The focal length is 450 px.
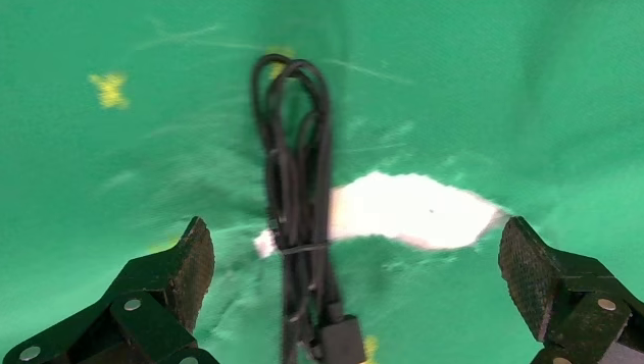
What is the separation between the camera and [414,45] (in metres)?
0.19

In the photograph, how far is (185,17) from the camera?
0.592 feet

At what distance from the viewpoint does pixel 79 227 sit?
7.05 inches

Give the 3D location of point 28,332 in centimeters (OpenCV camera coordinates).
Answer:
(-12.0, 6.2, 17.8)

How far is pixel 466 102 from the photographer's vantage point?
0.19 meters

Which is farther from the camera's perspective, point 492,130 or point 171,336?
point 492,130

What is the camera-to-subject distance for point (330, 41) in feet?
0.60

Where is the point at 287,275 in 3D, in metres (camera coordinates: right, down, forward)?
(-0.014, 0.039, 0.184)

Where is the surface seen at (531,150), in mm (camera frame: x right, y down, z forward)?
(90, -14, 190)

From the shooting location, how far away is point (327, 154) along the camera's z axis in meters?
0.18

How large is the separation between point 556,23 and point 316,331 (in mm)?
165

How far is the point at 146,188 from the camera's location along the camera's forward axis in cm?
18.1

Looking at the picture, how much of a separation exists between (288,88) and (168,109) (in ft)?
0.16

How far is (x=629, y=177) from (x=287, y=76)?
15.5cm

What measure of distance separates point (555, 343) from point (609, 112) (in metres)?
0.15

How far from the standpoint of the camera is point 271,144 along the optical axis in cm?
18.2

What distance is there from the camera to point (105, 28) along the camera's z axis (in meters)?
0.18

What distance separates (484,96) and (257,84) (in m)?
0.10

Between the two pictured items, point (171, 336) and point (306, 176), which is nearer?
point (171, 336)

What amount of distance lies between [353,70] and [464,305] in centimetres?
11.1
